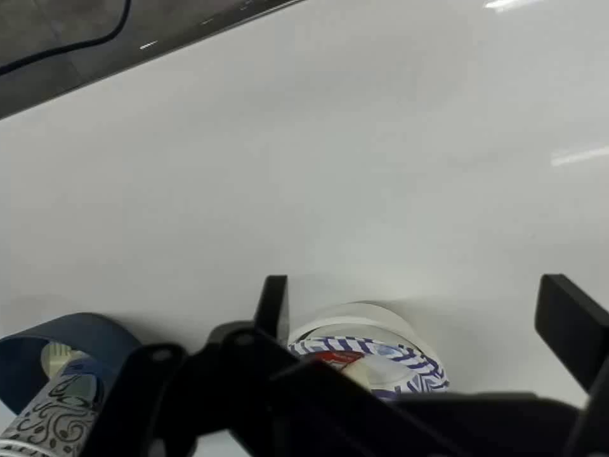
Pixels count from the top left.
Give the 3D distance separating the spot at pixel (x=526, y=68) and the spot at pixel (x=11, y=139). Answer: 16.3 in
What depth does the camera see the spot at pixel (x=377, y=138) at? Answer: 13.5 in
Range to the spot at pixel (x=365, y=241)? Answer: 15.5 in
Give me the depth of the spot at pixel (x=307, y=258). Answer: 16.4 in
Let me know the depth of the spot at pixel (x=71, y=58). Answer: 53.5 in
